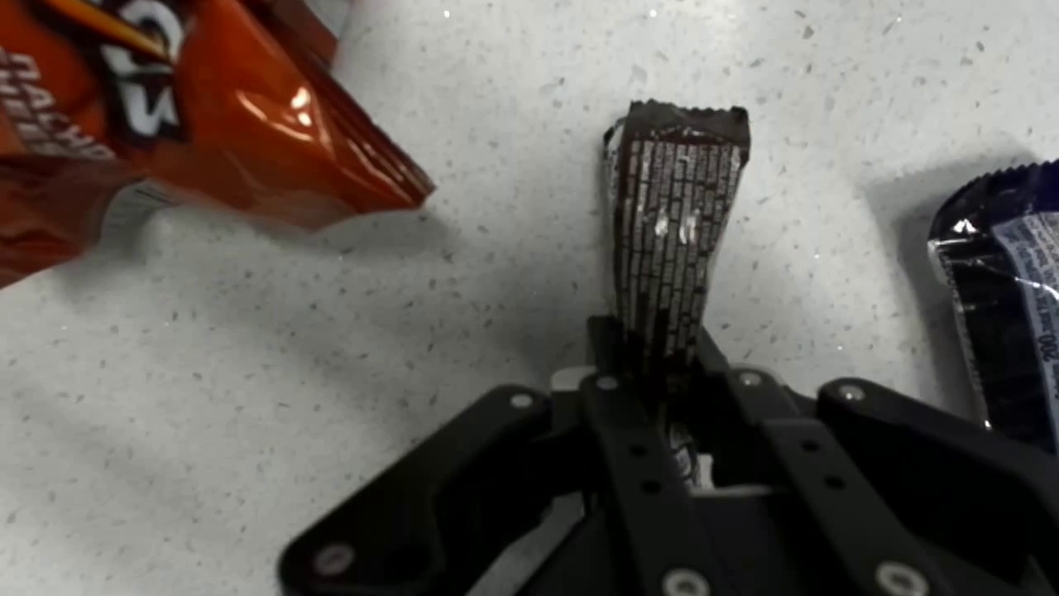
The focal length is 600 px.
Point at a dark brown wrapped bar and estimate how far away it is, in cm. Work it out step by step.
Position in the image: (678, 214)
Edge pixels: (658, 369), (679, 108)
Apparent span = √((679 − 658)² + (369 − 108)²) = 262 px
Real span ≈ 6.1 cm
Distance from the camera = focal length × real span ÷ apparent span = 600 × 6.1 ÷ 262 = 14.0 cm
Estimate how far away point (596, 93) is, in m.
0.166
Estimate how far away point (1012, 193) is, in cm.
14.7
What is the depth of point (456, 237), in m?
0.177
